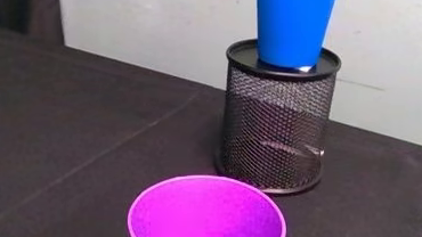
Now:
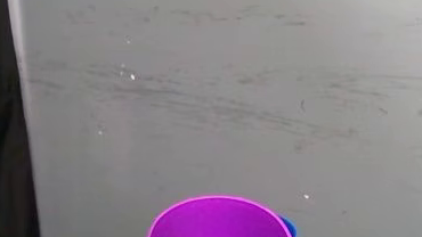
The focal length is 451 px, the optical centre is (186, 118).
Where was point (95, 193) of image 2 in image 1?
[123, 31]
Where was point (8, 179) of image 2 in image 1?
[39, 19]
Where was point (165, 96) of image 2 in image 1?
out of view
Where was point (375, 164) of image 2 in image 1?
out of view
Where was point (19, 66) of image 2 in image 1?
out of view
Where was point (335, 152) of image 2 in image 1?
out of view
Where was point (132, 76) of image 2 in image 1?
out of view
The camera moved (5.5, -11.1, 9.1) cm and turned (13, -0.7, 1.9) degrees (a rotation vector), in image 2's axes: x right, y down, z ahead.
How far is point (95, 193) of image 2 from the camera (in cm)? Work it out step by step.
Match in image 1: (123, 31)
Lens distortion: small
With the camera's turn undone = (123, 31) rotated by (-13, 0.7, -1.9) degrees = (129, 136)
Shift in y = 136 - 193 = -57 px
Pixels from centre = 136 - 118 = 18 px
Depth = (focal length × move down - pixels from centre × move ahead) / shift = (451 × (-11.1) - 18 × 9.1) / (-57) = (-5006.1 - 163.8) / (-57) = -5169.9 / (-57) = 90.7 cm
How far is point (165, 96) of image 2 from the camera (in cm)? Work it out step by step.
Match in image 1: out of view, so can't triangulate
Estimated depth ≈ 75.0 cm
